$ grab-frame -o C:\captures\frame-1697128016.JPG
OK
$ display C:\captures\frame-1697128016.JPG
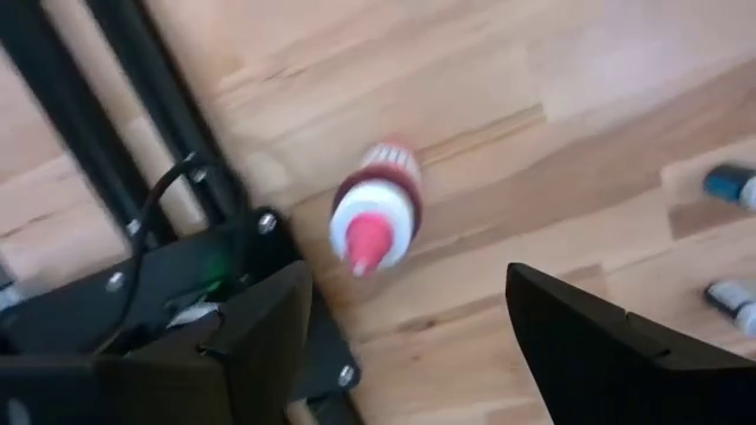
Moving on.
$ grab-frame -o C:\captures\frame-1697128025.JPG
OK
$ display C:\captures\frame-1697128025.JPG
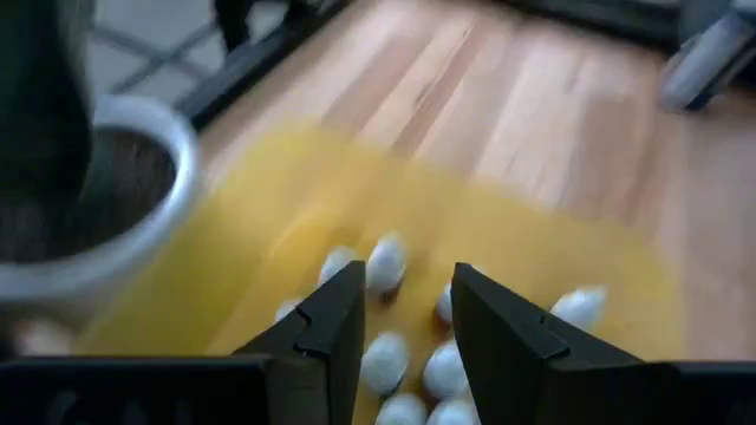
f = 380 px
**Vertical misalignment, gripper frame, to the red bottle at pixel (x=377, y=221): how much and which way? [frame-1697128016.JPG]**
up by 0.012 m

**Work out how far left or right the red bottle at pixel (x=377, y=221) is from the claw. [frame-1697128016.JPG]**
left by 0.011 m

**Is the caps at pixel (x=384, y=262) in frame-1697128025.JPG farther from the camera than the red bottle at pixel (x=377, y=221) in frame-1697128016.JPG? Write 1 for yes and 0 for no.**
1

